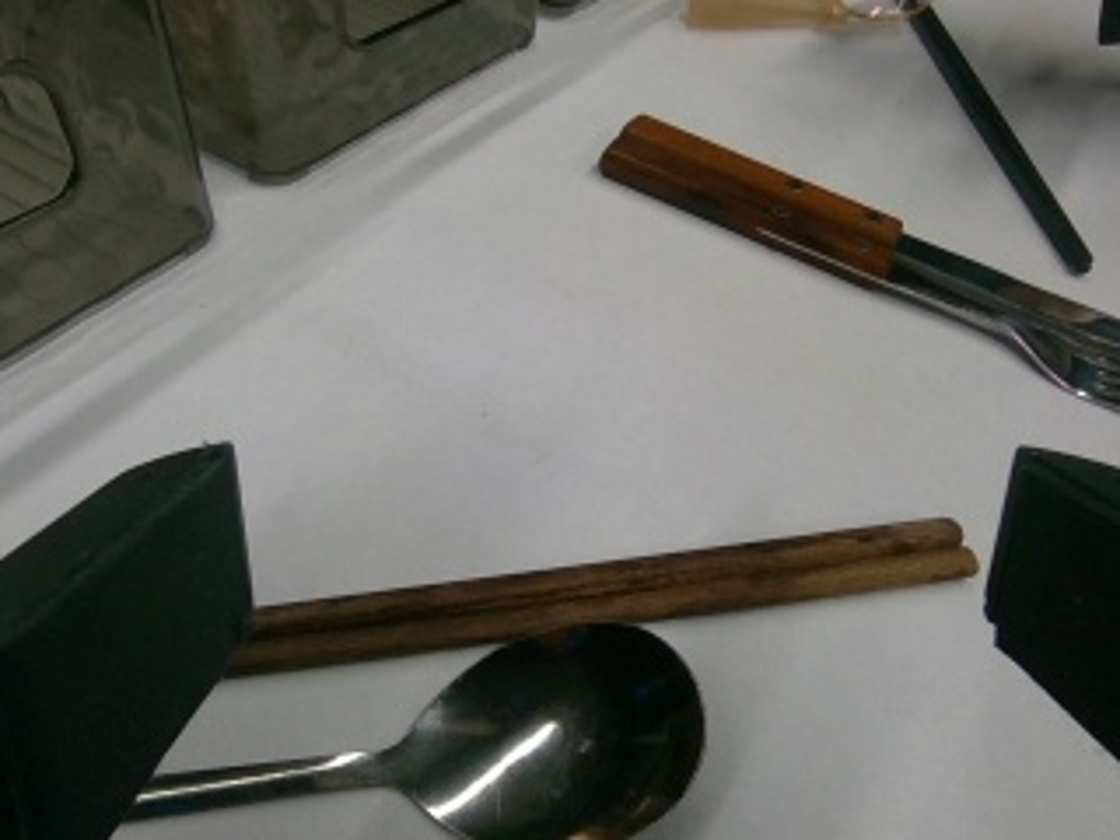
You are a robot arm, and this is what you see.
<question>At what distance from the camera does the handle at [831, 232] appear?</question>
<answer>about 23.5 centimeters</answer>
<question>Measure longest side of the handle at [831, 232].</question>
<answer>about 9.6 centimeters</answer>
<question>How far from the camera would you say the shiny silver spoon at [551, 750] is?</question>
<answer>about 12.7 centimeters</answer>
